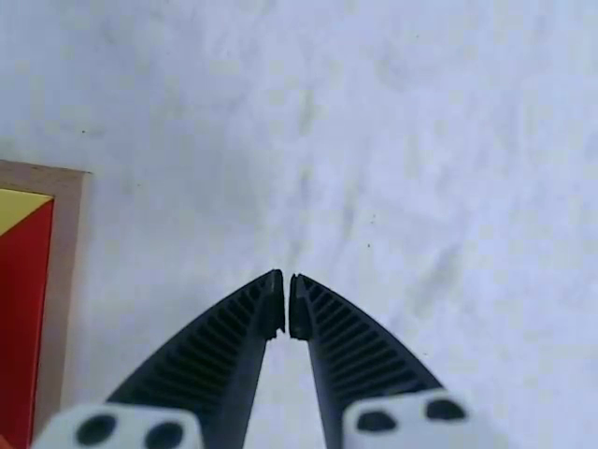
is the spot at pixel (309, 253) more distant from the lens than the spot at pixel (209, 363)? Yes
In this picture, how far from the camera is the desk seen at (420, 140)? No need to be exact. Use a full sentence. The picture puts the desk seen at (420, 140) at a depth of 169 mm.
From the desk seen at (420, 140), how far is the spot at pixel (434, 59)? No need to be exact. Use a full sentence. The desk seen at (420, 140) and the spot at pixel (434, 59) are 32 mm apart.
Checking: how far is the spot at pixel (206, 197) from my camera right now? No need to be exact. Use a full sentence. From the lens, the spot at pixel (206, 197) is about 164 mm away.
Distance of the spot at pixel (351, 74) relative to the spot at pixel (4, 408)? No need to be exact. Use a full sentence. The 3D distance between the spot at pixel (4, 408) and the spot at pixel (351, 74) comes to 182 mm.
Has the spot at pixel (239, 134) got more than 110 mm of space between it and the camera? Yes
